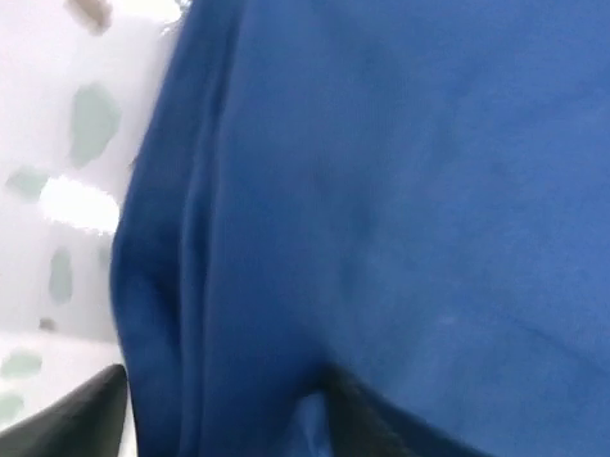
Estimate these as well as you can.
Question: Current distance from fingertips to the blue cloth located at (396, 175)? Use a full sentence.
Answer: Measured from the fingertips, the blue cloth located at (396, 175) is 7.3 centimetres away.

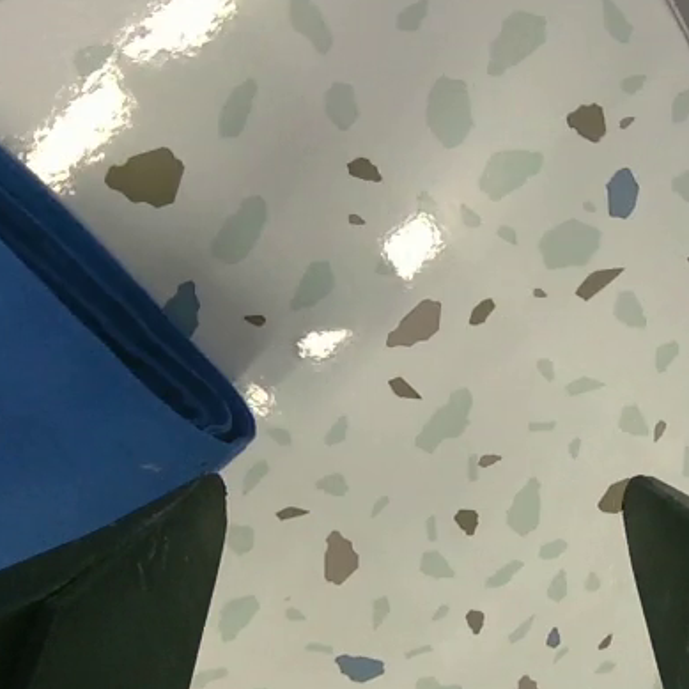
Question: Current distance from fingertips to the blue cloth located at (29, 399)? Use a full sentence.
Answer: Measured from the fingertips, the blue cloth located at (29, 399) is 11.8 centimetres away.

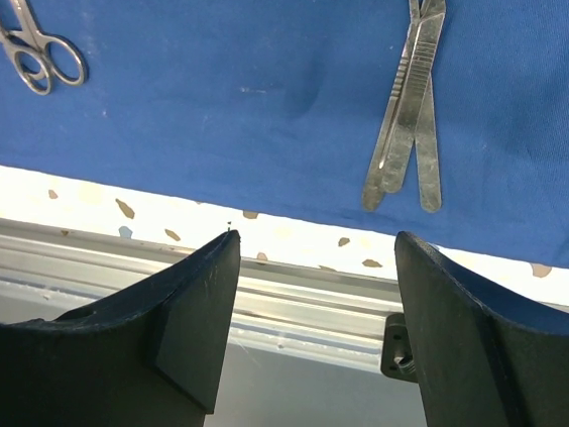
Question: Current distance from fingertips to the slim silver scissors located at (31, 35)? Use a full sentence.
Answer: Measured from the fingertips, the slim silver scissors located at (31, 35) is 19.4 centimetres away.

